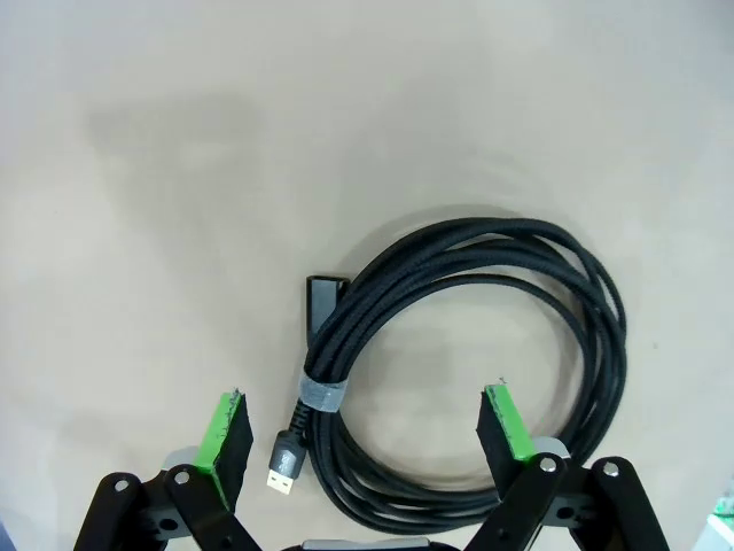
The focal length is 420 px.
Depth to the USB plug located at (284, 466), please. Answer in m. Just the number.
0.169
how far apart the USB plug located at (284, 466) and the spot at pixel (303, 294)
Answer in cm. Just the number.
7.7
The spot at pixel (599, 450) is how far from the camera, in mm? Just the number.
190
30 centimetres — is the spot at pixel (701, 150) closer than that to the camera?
yes
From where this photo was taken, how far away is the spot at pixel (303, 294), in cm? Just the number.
16.9
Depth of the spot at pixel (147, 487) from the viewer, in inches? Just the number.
3.4
